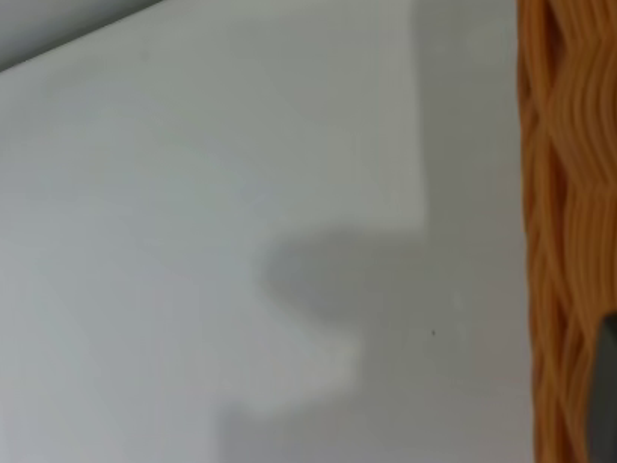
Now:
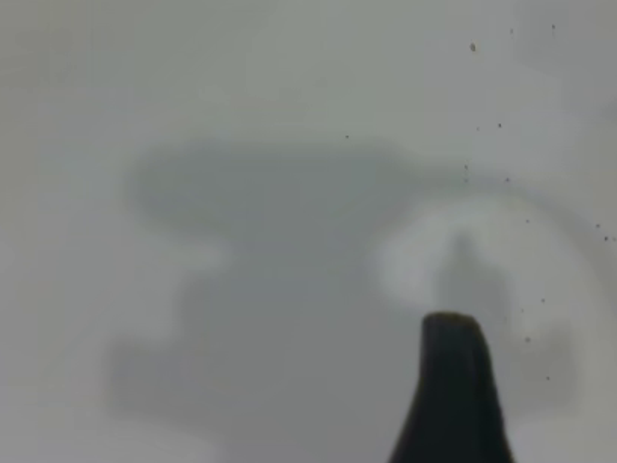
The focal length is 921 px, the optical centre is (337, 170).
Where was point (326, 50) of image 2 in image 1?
[426, 237]
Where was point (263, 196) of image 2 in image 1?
[329, 364]
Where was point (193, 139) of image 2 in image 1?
[278, 290]
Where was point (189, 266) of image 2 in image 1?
[240, 413]
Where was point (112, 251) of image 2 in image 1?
[173, 378]
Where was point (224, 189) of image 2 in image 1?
[293, 346]
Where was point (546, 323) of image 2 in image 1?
out of view
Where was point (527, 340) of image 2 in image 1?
out of view
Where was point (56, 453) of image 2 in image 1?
out of view
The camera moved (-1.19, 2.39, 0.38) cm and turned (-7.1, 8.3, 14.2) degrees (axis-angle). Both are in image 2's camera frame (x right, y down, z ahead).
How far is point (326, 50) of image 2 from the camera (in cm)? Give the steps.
Match in image 1: (426, 237)
Lens distortion: small
Corrected for the turn = (426, 237) rotated by (7.1, -8.3, -14.2) degrees = (293, 116)
Disparity in y = 116 − 50 = 66 px
Pixels from centre = 116 − 170 = -54 px
Depth = (focal length × move down − pixels from centre × move ahead) / disparity = (921 × 2.39 − (-54) × 0.38) / 66 = (2201.19 − (-20.52)) / 66 = 2221.71 / 66 = 33.7 cm
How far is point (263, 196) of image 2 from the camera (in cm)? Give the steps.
Match in image 1: (329, 364)
Lens distortion: small
Corrected for the turn = (329, 364) rotated by (7.1, -8.3, -14.2) degrees = (231, 262)
Disparity in y = 262 − 196 = 66 px
Pixels from centre = 262 − 170 = 92 px
Depth = (focal length × move down − pixels from centre × move ahead) / disparity = (921 × 2.39 − 92 × 0.38) / 66 = (2201.19 − 34.96) / 66 = 2166.23 / 66 = 32.8 cm
